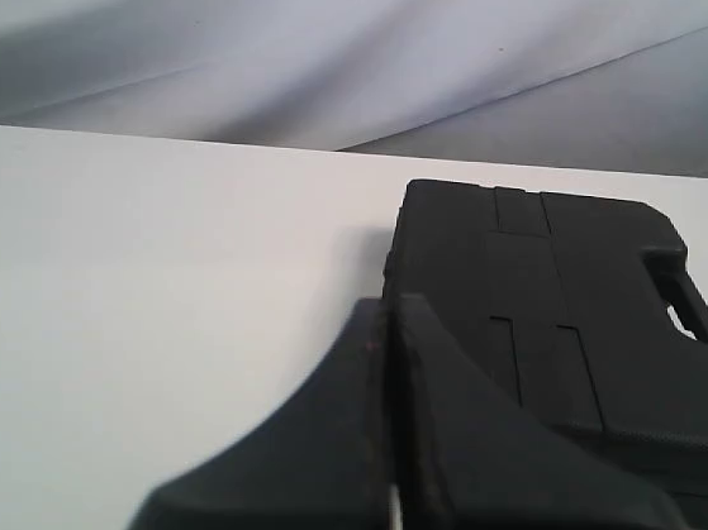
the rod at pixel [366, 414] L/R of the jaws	No rod visible.
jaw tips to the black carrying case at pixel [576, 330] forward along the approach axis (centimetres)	21
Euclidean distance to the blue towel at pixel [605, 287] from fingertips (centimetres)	No blue towel visible.
